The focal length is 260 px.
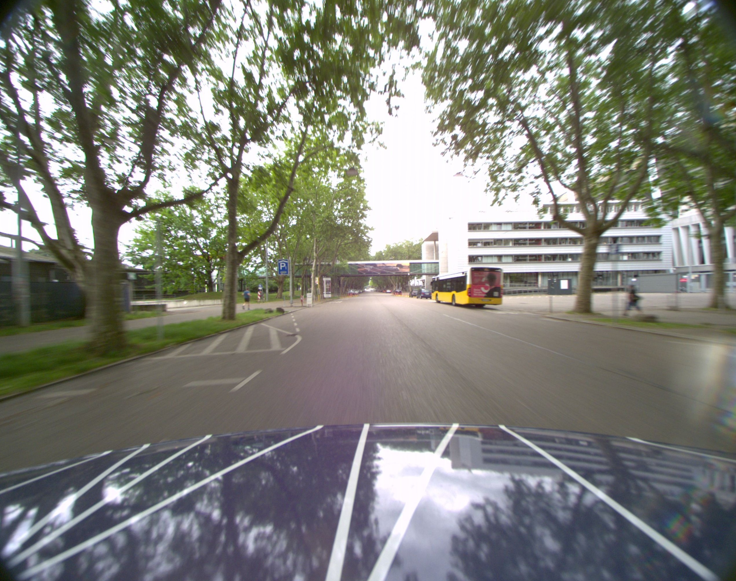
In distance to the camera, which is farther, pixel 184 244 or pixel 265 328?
pixel 184 244

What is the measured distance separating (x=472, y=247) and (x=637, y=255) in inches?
1259

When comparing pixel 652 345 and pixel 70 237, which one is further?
pixel 70 237

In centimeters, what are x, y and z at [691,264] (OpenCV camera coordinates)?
(6212, -496, 5087)

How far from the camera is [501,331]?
9988 mm

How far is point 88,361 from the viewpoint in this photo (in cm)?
686

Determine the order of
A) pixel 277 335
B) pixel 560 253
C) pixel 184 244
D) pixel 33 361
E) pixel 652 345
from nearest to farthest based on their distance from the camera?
pixel 33 361
pixel 652 345
pixel 277 335
pixel 184 244
pixel 560 253

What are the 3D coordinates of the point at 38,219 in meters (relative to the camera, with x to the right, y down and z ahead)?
(-15.02, -3.23, 11.98)

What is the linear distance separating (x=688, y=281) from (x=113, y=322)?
57.6 m

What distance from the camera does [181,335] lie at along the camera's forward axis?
9954 mm

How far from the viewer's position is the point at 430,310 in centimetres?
1883

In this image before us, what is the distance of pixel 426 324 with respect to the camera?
39.1 feet

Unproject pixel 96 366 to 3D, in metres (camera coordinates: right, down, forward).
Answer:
(-6.90, 1.92, 6.65)

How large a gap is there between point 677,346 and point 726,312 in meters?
11.1

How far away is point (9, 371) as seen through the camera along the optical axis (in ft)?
18.3

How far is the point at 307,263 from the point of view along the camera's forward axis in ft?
202

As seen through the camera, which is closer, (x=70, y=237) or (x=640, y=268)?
(x=70, y=237)

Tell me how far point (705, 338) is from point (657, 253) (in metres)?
60.9

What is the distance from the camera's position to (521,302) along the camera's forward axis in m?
27.8

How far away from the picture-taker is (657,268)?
47.4 m

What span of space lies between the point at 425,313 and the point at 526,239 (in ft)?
135

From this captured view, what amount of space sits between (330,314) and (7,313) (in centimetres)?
1446

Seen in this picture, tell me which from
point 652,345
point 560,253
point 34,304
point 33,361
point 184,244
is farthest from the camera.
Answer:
point 560,253
